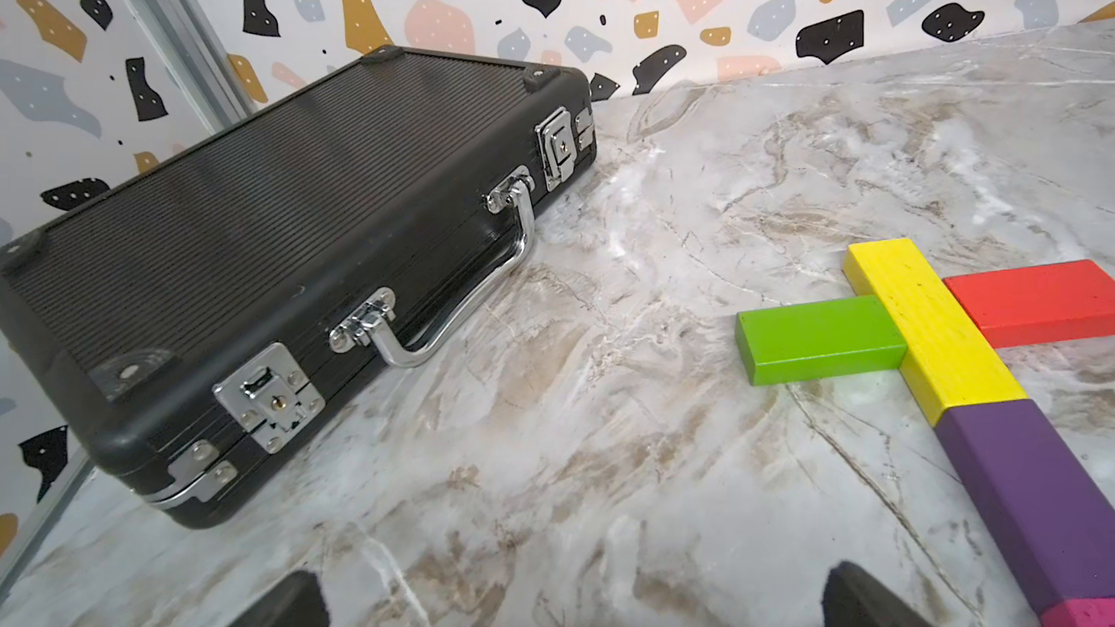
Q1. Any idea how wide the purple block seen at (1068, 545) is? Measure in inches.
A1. 1.4 inches

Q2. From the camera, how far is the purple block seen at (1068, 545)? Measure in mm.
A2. 145 millimeters

